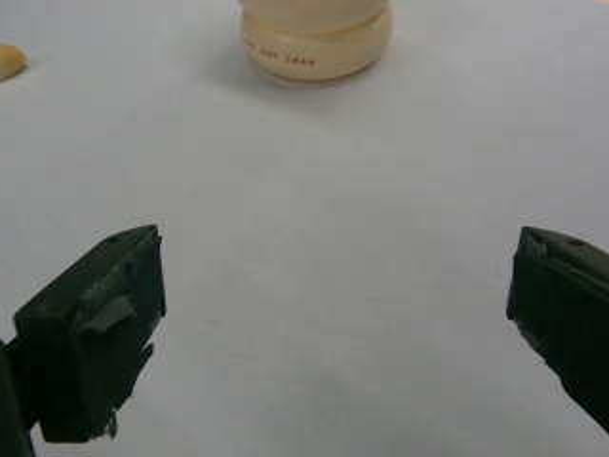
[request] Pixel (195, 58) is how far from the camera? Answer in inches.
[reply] Around 12 inches.
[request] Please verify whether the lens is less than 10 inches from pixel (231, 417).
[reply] Yes.
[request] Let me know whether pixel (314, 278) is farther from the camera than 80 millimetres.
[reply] Yes.
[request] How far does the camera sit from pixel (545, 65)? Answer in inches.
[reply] Around 11 inches.
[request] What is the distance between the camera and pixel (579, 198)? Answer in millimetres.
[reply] Around 207 millimetres.
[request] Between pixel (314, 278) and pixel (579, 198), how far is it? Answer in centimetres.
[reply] Around 14 centimetres.
